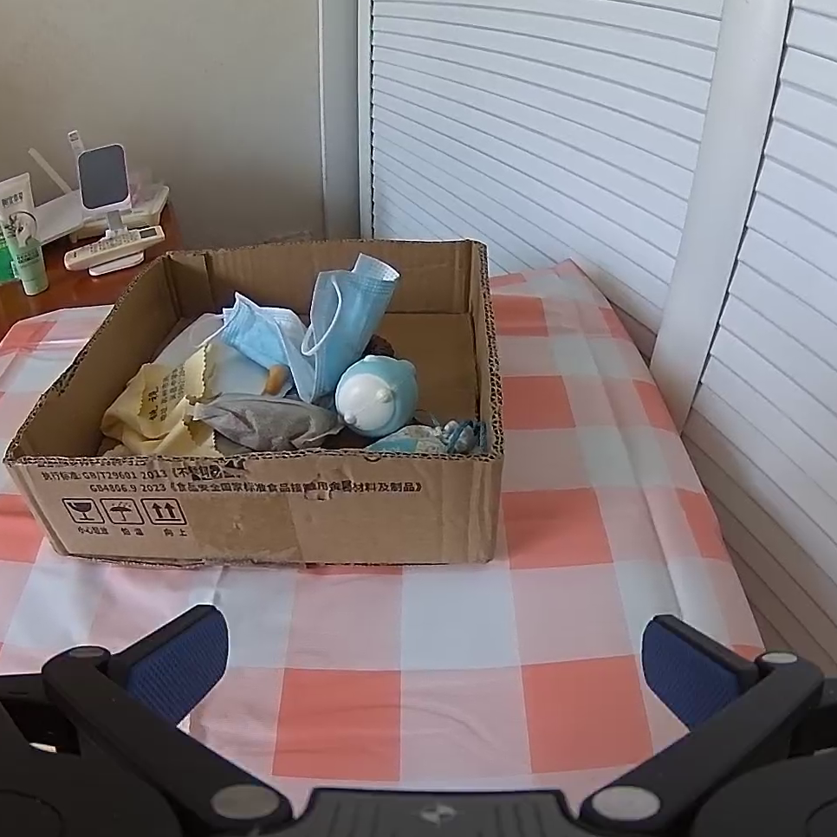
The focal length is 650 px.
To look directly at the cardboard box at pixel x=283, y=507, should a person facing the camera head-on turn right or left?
right
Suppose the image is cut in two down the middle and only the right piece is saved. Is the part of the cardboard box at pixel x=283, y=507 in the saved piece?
no
